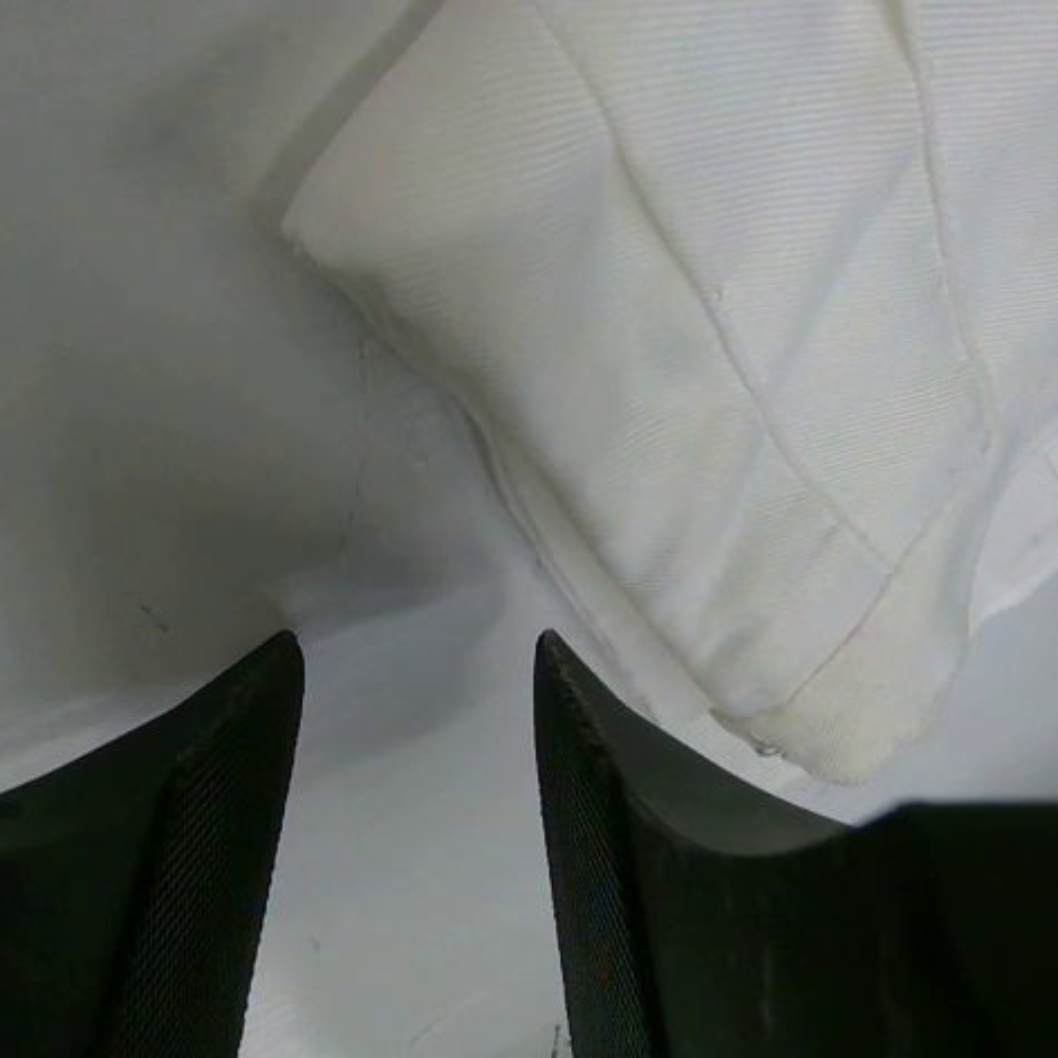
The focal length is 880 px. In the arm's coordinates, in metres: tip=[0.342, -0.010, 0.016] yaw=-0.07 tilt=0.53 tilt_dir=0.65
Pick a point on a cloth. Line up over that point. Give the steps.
Cloth: at (852, 211)
Where the gripper would land: (393, 618)
Offset right in the image ~ 0.073 m
Offset up in the image ~ 0.066 m
Image right, in the arm's axes = (cos(yaw), sin(yaw)) = (cos(-0.07), sin(-0.07)) = (0.998, -0.070)
Image up, in the arm's axes = (-sin(yaw), cos(yaw)) = (0.070, 0.998)
Move = offset right * image right + offset up * image up = 0.073 * (0.998, -0.070) + 0.066 * (0.070, 0.998) = (0.077, 0.061) m
Goal = tip + move = (0.342, -0.010) + (0.077, 0.061) = (0.419, 0.051) m
Length of the move = sqrt(0.077**2 + 0.061**2) = 0.098 m
Already lined up (within 0.02 m)? 0.098 >= 0.02, so no
